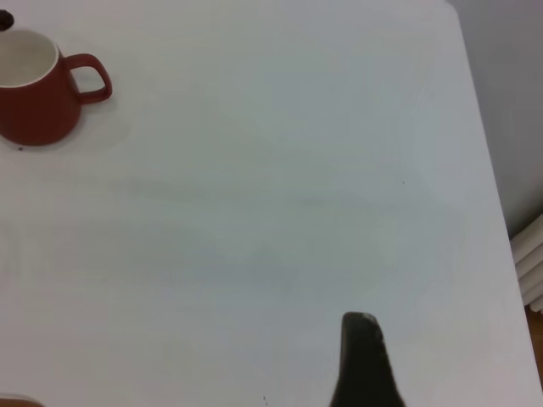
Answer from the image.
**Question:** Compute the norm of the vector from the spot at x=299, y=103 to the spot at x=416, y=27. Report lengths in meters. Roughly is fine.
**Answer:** 0.22 metres

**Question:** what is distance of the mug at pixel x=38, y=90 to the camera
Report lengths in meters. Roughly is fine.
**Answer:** 0.48 metres

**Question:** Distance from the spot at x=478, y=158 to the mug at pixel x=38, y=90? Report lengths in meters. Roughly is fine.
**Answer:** 0.47 metres

